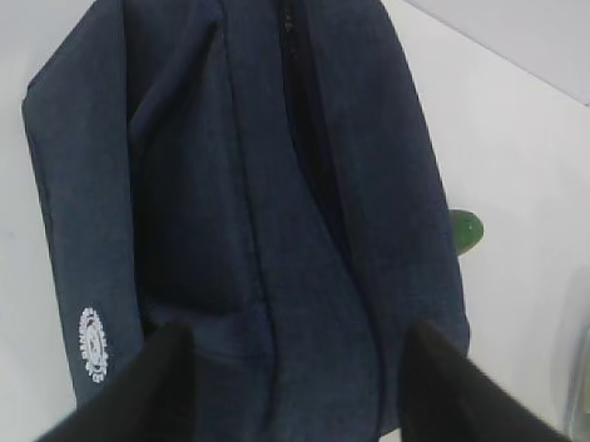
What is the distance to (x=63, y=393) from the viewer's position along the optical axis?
281mm

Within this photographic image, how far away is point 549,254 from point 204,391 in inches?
15.91

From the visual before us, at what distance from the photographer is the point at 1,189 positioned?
286 mm

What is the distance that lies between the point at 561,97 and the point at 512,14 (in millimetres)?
115

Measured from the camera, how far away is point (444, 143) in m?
0.458

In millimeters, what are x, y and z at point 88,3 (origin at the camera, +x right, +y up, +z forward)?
(-112, 118, 331)

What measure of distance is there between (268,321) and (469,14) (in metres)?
0.405

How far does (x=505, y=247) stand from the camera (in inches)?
18.42

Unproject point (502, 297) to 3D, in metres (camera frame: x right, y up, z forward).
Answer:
(0.152, -0.056, 0.453)

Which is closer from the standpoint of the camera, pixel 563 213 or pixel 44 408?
pixel 44 408

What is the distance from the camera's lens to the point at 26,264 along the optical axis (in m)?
0.285

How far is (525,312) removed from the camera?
46.4 centimetres

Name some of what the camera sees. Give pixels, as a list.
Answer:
- bag [249,209]

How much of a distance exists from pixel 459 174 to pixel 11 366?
1.065 feet

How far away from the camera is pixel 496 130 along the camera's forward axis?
49.5 centimetres

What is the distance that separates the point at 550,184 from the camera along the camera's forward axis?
517mm

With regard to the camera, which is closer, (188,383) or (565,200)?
(188,383)
